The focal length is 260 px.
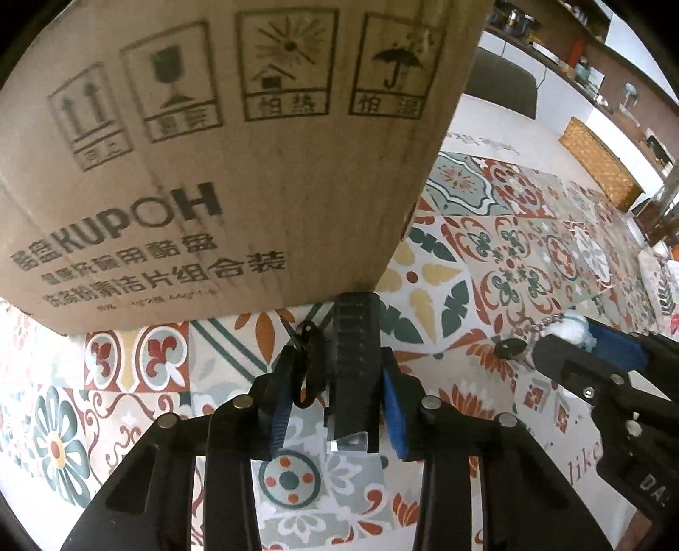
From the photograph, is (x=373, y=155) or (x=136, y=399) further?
(x=136, y=399)

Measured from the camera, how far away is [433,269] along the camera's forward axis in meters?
0.163

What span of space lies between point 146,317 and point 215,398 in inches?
2.27

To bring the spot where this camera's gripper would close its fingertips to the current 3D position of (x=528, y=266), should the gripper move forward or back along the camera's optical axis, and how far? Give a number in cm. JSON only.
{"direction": "forward", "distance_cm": 4.5}

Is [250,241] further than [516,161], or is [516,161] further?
[516,161]

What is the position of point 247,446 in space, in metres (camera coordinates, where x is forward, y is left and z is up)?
(0.061, 0.026, -0.045)

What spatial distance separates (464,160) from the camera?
0.786ft

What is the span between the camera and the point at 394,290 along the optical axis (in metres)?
0.153

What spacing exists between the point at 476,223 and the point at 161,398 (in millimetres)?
253

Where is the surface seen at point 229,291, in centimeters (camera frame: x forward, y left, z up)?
(10.8, 4.7, -0.2)

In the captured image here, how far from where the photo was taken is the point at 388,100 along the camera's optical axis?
0.149 feet

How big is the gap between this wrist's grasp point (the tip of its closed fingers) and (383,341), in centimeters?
2.7

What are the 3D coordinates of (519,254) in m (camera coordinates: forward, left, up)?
(0.179, -0.153, 0.028)

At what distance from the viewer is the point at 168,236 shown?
0.224 feet

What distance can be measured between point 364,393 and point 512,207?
236 millimetres

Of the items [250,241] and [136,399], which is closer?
[250,241]

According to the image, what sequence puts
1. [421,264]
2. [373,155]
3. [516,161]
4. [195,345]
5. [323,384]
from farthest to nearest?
[516,161] → [421,264] → [195,345] → [323,384] → [373,155]

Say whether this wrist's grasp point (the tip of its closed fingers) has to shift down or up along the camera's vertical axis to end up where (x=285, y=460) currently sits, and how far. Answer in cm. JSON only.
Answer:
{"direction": "down", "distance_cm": 4.8}

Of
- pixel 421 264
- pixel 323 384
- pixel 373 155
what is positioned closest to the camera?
pixel 373 155

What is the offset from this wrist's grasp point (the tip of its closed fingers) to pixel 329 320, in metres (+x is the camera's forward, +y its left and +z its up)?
(0.006, 0.003, 0.018)

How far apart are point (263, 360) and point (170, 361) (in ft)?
0.181

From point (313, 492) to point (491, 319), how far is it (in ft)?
0.480

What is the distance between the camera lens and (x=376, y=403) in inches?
3.69

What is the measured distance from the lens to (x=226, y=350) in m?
0.127

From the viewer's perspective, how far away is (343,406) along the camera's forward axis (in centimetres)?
9.2

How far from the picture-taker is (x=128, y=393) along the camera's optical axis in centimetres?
10.6

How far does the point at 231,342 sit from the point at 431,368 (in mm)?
109
